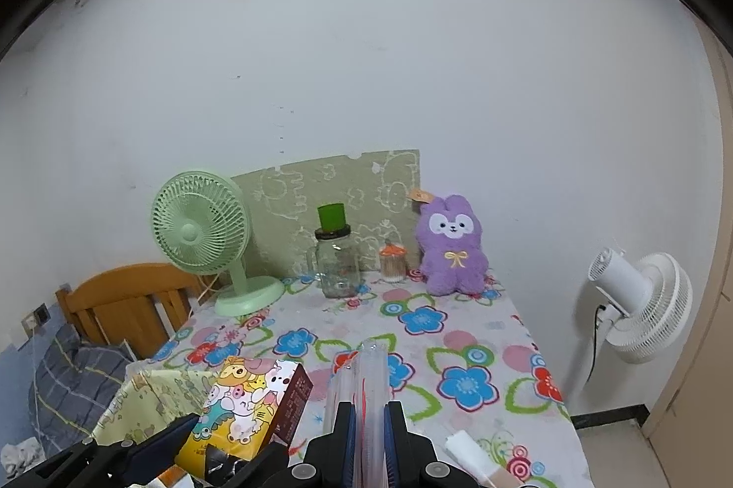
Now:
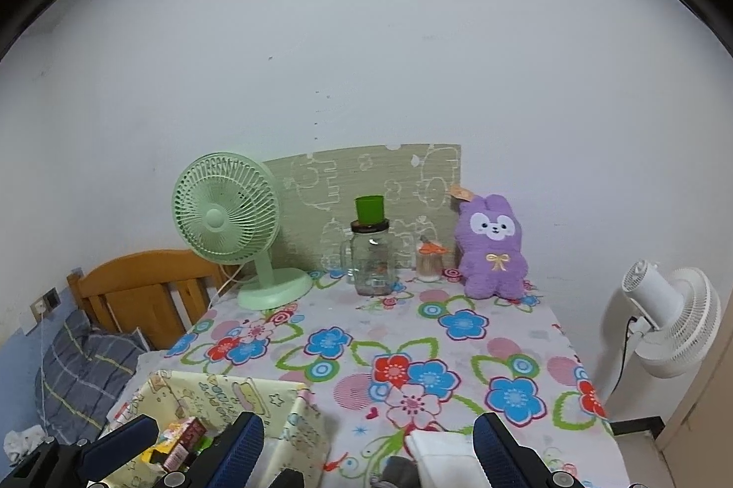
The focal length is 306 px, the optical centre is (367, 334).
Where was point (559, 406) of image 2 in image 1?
[512, 391]
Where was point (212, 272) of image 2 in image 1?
[192, 283]
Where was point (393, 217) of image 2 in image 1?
[356, 222]
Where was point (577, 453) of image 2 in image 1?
[529, 435]
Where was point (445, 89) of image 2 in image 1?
[402, 97]
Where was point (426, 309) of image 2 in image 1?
[388, 308]
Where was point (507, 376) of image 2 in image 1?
[460, 366]
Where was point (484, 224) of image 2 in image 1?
[443, 224]
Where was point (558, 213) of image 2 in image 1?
[519, 209]
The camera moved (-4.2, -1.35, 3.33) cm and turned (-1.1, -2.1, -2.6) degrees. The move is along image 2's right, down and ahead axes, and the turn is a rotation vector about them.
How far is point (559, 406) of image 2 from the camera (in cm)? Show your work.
Match in image 1: (512, 391)
Lens distortion: too large to triangulate
Depth by eye ~ 31.7 cm
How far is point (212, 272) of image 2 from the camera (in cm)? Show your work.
Match in image 1: (192, 283)
Lens distortion: too large to triangulate
Depth by eye ~ 73.2 cm
